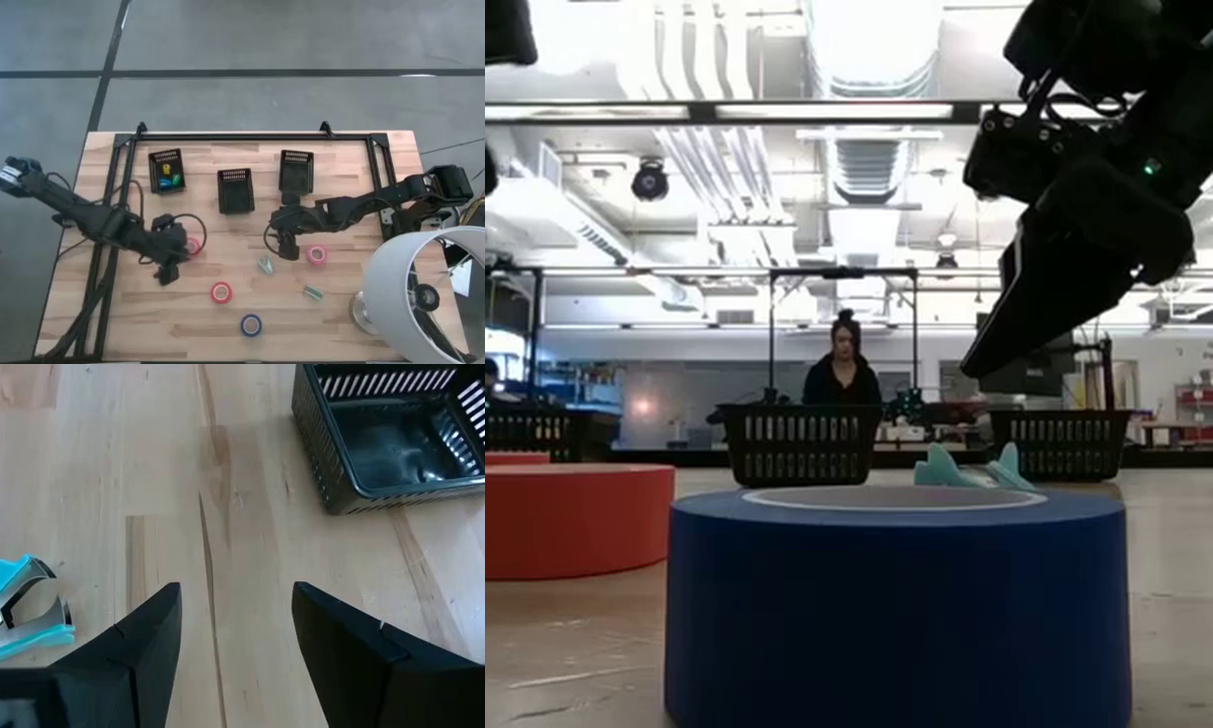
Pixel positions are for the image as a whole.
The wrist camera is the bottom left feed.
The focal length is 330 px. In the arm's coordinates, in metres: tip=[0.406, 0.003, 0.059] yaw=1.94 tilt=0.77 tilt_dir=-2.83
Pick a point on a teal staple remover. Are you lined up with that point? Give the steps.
Teal staple remover: pixel (7, 612)
Spot straight below the gripper: (226, 631)
Error right in the picture ~ -0.106 m
Error up in the picture ~ 0.006 m
Picture right, in the arm's axes = (cos(yaw), sin(yaw)) = (cos(1.94), sin(1.94)) = (-0.361, 0.933)
Picture up, in the arm's axes = (-sin(yaw), cos(yaw)) = (-0.933, -0.361)
Move = error right * picture right + error up * picture up = -0.106 * (-0.361, 0.933) + 0.006 * (-0.933, -0.361) = (0.033, -0.101) m
New position = tip + move = (0.406, 0.003) + (0.033, -0.101) = (0.439, -0.098) m
Length of the move = sqrt(0.033**2 + (-0.101)**2) = 0.106 m
Lined up (within 0.02 m)? 0.106 >= 0.02, so no
